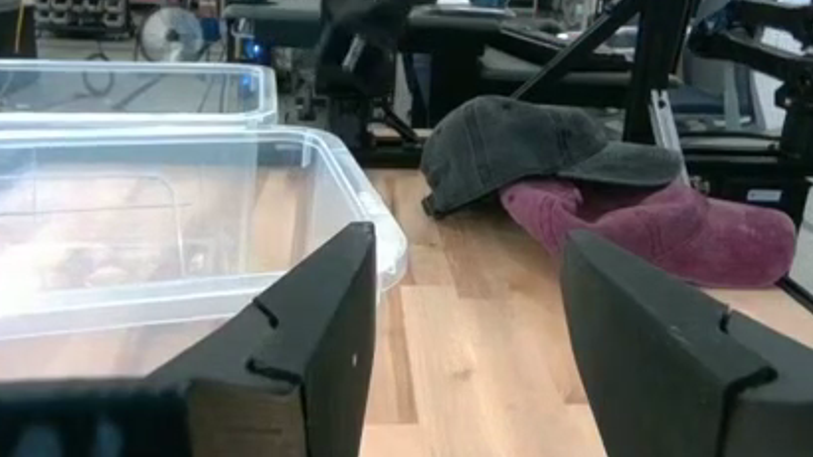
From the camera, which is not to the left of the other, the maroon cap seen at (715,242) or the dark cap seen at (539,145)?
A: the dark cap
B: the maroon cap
B

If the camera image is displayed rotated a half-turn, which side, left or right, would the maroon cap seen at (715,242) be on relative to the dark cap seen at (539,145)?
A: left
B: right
A

